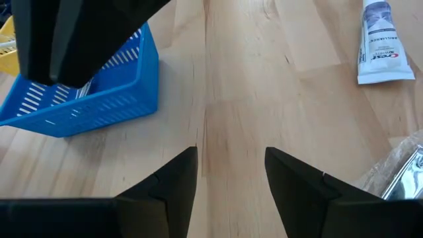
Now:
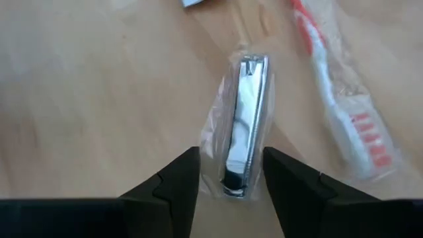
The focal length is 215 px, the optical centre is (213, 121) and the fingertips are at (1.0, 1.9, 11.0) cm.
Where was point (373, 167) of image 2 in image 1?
out of view
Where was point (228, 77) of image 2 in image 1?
[390, 157]
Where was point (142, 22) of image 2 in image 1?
[317, 87]
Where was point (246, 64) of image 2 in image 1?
[421, 156]
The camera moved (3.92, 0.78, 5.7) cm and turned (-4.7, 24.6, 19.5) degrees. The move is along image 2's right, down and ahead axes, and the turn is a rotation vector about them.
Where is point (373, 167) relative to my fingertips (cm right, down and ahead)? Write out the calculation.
Match in image 1: out of view, so can't triangulate
Depth ≈ 9.9 cm
Right of the camera ≈ 7.5 cm
Down from the camera ≈ 2.2 cm
From the fingertips = (right, down, depth) - fingertips = (7.5, 2.2, 9.9) - (1.0, 1.9, 11.0) = (6.5, 0.3, -1.1) cm
Between the fingers? no
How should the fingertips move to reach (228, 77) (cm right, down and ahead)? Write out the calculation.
Match in image 1: (390, 157)
Lens distortion: small
Without the rotation = (390, 157) rotated by (4.7, -24.6, -19.5) degrees = (270, 99)
Parallax in x = 270 - 228 = 42 px
Pixels from centre = 270 - 213 = 57 px
Depth = (focal length · move right - pixels from centre · move ahead) / parallax = (215 · 3.92 - 57 · 5.7) / 42 = (842.8 - 324.9) / 42 = 517.9 / 42 = 12.3 cm
Right of the camera = (x - centre x) · depth / focal length = (228 - 213) · 12.3 / 215 = 0.9 cm
Down from the camera = (y - centre y) · depth / focal length = (77 - 121) · 12.3 / 215 = -2.5 cm
From the fingertips = (right, down, depth) - fingertips = (0.9, -2.5, 12.3) - (1.0, 1.9, 11.0) = (-0.1, -4.4, 1.3) cm
Between the fingers? no
